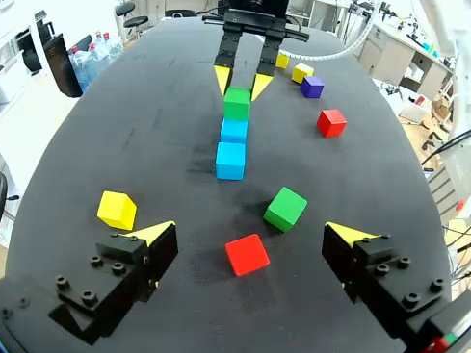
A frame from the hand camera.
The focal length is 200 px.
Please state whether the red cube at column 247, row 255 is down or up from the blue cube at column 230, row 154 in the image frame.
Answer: down
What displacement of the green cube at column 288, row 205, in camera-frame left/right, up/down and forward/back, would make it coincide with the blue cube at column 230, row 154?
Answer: left 5.7 centimetres, up 4.8 centimetres, forward 3.0 centimetres
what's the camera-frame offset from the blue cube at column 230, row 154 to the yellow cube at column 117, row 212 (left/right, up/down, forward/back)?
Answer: left 10.8 centimetres, down 5.6 centimetres, back 5.7 centimetres
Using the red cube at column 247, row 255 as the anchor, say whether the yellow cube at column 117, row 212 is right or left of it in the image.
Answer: left
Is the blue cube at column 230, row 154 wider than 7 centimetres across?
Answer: nope
